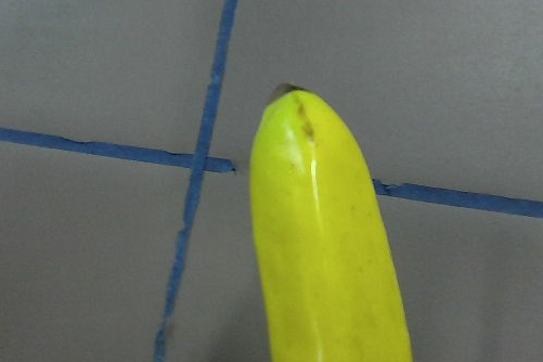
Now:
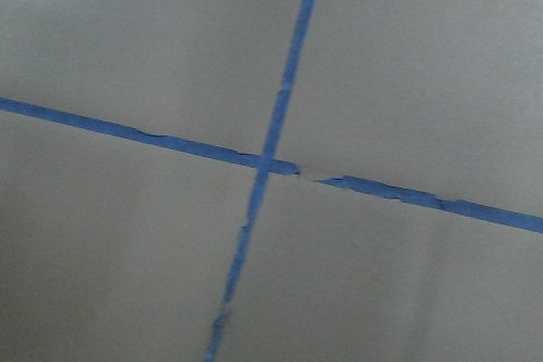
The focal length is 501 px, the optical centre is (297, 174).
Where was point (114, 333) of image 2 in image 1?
[49, 359]
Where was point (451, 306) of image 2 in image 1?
[405, 298]
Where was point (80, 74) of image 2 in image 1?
[5, 86]
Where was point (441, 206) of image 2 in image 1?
[387, 191]
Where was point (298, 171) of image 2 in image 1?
[234, 168]
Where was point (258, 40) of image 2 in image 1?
[185, 34]
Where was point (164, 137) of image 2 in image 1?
[93, 144]
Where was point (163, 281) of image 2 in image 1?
[98, 298]
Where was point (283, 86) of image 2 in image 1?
[213, 79]
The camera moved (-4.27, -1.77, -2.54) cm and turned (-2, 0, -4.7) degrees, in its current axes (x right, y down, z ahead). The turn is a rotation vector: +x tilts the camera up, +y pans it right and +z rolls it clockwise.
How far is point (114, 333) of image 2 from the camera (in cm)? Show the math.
Same point in image 1: (49, 359)
Lens distortion: small
With the camera's turn undone = (49, 359) rotated by (2, 0, 4.7) degrees = (38, 319)
Shift in x = 38 - 114 = -76 px
Pixels from centre = 38 - 297 = -259 px
Depth = (focal length × move right - pixels from centre × move ahead) / shift = (501 × (-4.27) - (-259) × (-2.54)) / (-76) = (-2139.27 - 657.86) / (-76) = -2797.13 / (-76) = 36.8 cm
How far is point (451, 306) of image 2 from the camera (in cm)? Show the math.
Same point in image 1: (405, 298)
Lens distortion: small
With the camera's turn undone = (405, 298) rotated by (2, 0, 4.7) degrees = (394, 288)
Shift in x = 394 - 451 = -57 px
Pixels from centre = 394 - 297 = 97 px
Depth = (focal length × move right - pixels from centre × move ahead) / shift = (501 × (-4.27) - 97 × (-2.54)) / (-57) = (-2139.27 - (-246.38)) / (-57) = -1892.89 / (-57) = 33.2 cm
